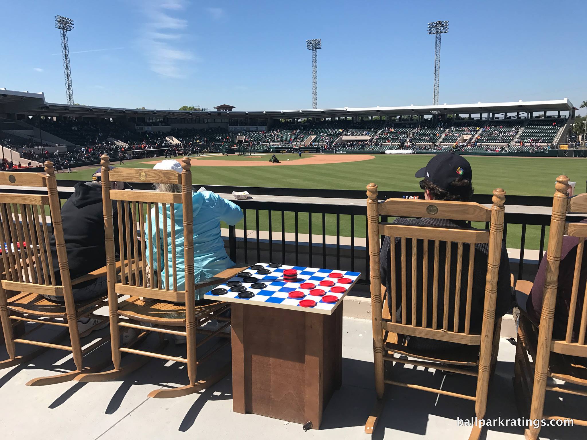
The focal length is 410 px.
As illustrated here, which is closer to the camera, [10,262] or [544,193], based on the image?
[10,262]

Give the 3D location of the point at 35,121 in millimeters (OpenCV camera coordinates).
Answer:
(-33947, -13001, 53406)

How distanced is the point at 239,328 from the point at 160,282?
0.68 meters

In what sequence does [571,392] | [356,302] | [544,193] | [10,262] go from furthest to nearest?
[544,193] → [356,302] → [10,262] → [571,392]

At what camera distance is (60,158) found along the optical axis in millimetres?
37469

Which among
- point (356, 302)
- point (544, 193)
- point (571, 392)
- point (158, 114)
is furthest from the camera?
point (158, 114)

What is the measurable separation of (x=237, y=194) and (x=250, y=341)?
1.96 meters

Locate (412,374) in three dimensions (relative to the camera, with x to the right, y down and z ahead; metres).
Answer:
(0.91, 1.18, 3.09)

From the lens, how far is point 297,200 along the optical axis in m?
4.16

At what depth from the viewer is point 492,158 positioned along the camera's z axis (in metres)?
38.0

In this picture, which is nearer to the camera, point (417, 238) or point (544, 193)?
point (417, 238)

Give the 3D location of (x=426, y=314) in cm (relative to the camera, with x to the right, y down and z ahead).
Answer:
(79, 56, 239)

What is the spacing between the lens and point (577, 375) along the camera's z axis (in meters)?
2.15

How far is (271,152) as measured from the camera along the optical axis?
5406cm

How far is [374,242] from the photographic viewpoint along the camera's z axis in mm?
2365

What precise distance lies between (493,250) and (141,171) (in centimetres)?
224

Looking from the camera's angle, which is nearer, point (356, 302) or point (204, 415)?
point (204, 415)

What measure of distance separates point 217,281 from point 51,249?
150 centimetres

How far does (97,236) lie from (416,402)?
2.80m

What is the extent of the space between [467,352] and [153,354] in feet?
6.97

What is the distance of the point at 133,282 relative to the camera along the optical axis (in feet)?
10.7

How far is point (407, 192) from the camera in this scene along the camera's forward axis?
4.33 meters

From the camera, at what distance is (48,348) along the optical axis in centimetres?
363
